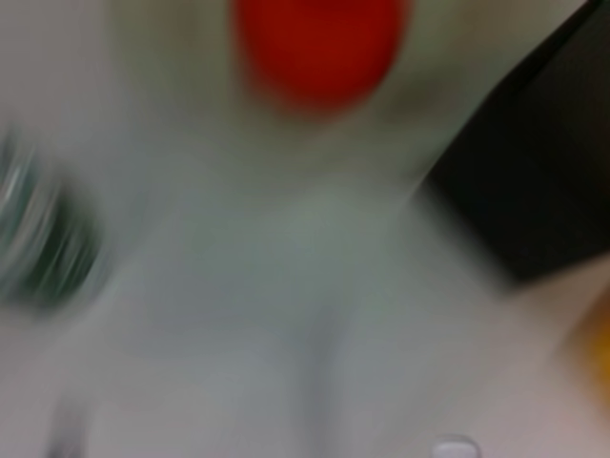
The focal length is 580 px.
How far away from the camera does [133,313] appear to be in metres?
0.29

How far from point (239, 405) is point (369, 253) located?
3.89 inches

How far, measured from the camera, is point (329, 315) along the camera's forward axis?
291 mm

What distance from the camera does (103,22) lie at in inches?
12.37

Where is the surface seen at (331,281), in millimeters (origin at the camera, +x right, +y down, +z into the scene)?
(10, 27, 295)

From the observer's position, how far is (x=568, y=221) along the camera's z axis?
214mm

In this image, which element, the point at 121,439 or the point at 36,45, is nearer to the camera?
the point at 121,439

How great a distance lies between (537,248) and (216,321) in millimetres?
153

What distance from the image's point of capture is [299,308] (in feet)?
0.96

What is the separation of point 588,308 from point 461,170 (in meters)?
0.11

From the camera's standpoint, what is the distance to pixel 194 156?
0.30 m

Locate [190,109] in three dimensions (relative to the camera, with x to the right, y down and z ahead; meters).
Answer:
(-0.065, -0.064, 0.309)

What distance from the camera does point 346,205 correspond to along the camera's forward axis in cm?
30.3

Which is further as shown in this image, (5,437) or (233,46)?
(233,46)

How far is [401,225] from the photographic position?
302 millimetres

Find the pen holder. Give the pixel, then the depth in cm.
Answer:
[534, 190], 21.7 cm

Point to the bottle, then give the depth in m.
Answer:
(43, 239), 0.206 m

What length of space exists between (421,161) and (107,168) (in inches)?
6.50
